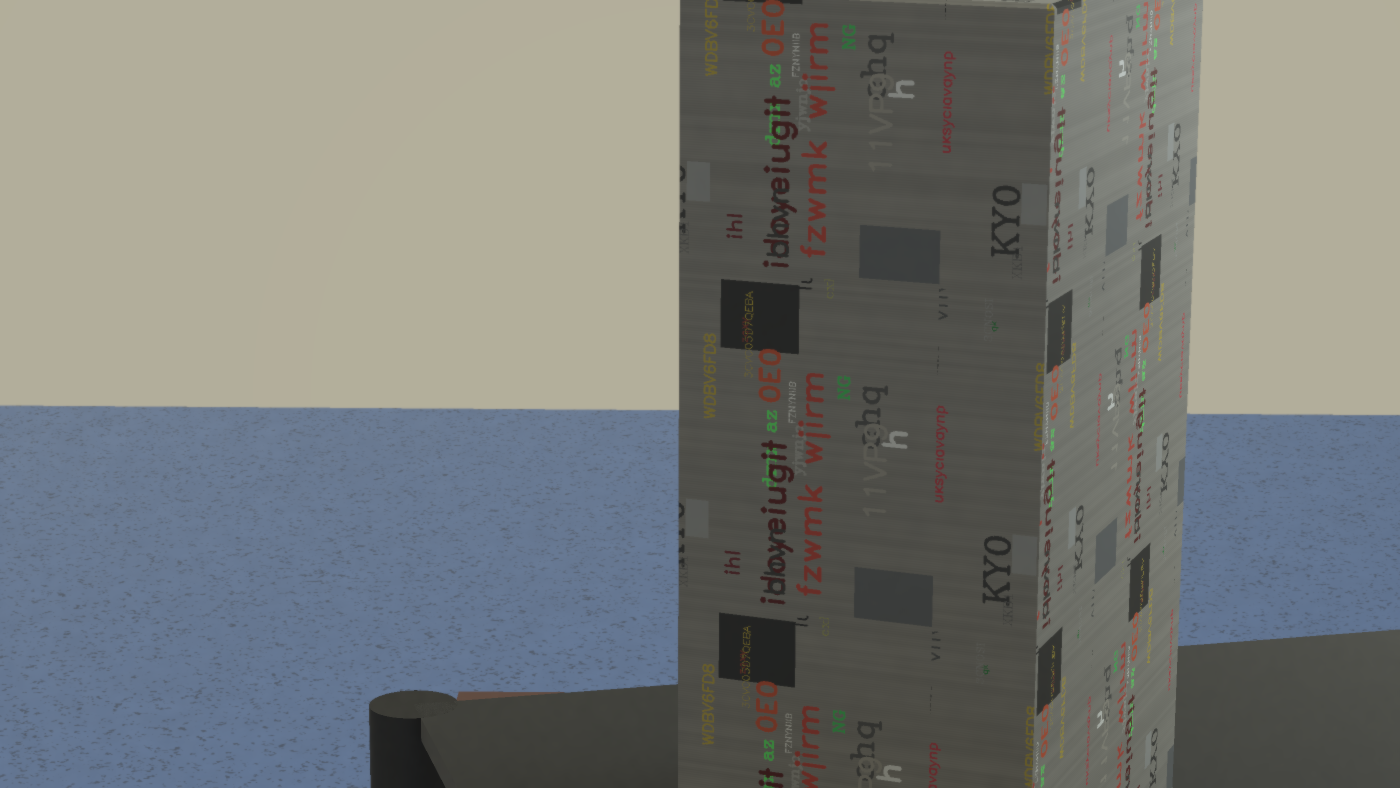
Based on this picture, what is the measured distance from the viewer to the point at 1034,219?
20.14 inches

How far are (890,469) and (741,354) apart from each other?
0.032 m

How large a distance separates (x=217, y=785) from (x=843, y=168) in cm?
290.4

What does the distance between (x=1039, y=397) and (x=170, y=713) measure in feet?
10.319

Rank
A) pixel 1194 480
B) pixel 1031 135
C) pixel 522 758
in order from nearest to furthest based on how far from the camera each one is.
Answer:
pixel 1031 135 → pixel 522 758 → pixel 1194 480

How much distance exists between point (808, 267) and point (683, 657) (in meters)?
0.075

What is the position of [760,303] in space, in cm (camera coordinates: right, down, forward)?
(1.0, -1.5, 53.3)

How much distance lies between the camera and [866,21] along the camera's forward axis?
516 mm

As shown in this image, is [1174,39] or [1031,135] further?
[1174,39]

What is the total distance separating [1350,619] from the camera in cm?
394.9

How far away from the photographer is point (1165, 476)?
0.601 metres

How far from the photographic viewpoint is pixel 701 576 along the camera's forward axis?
0.548 metres

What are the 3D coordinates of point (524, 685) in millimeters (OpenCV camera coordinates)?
(-205, 340, 3677)

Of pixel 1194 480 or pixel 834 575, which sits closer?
pixel 834 575

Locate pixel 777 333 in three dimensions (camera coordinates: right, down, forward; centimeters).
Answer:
(1.3, -1.0, 53.3)

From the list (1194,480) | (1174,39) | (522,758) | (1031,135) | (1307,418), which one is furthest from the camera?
(1307,418)

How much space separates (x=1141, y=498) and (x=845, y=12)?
12.1 centimetres

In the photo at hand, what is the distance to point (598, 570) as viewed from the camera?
4153 millimetres

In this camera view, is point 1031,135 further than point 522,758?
No

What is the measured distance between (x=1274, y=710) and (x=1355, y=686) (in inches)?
1.08

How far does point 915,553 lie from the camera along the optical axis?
1.744 feet

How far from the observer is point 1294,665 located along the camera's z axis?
72.5 centimetres

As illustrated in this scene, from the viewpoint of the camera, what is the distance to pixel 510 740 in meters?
0.672
